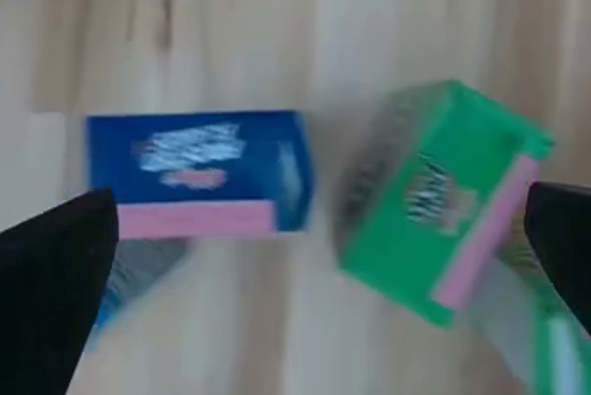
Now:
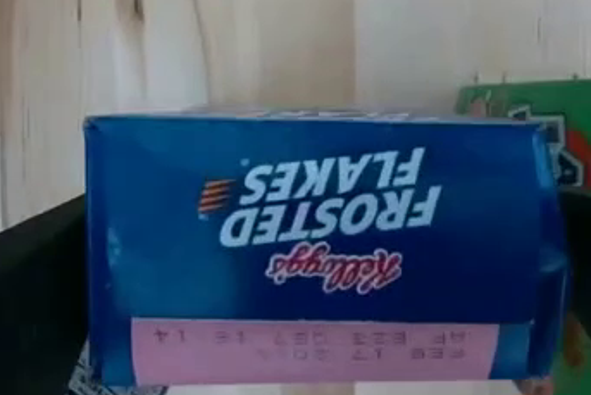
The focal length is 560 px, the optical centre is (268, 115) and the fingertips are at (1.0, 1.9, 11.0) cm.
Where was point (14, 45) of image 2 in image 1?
[85, 56]
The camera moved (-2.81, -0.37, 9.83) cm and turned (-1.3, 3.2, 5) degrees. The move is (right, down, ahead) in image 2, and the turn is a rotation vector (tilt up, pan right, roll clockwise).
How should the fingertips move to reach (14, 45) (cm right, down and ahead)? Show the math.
Same point in image 1: (85, 56)
Lens distortion: small
With the camera's turn undone = (85, 56) rotated by (1.3, -3.2, -5) degrees = (44, 60)
Shift in x = 44 − 14 = 30 px
Pixels from centre = 44 − 268 = -224 px
Depth = (focal length × move right − pixels from centre × move ahead) / shift = (560 × (-2.81) − (-224) × 9.83) / 30 = (-1573.6 − (-2201.92)) / 30 = 628.32 / 30 = 20.9 cm
Right of the camera = (x − centre x) × depth / focal length = (14 − 268) × 20.9 / 560 = -9.5 cm
Down from the camera = (y − centre y) × depth / focal length = (45 − 115) × 20.9 / 560 = -2.6 cm
Offset = (right, down, depth) − fingertips = (-9.5, -2.6, 20.9) − (1.0, 1.9, 11.0) = (-10.5, -4.5, 9.9) cm
Between the fingers? no
